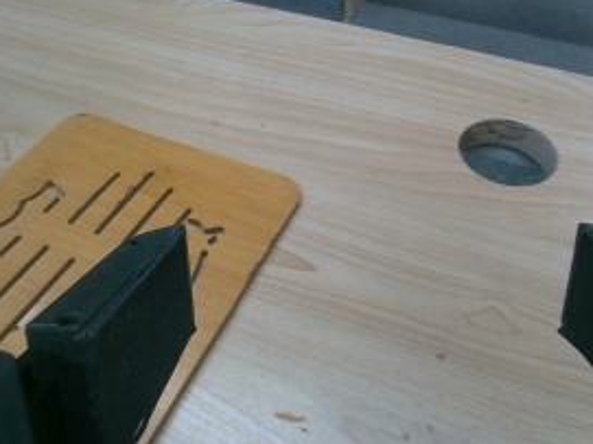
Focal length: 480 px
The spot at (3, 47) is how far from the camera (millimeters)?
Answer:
325mm, roughly.
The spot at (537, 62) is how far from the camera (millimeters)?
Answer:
1268mm, roughly.
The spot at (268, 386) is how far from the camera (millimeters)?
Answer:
169mm, roughly.
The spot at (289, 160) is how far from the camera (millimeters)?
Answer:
240mm, roughly.
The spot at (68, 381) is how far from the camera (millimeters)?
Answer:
63mm, roughly.
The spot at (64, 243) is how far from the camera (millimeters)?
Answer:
212mm, roughly.
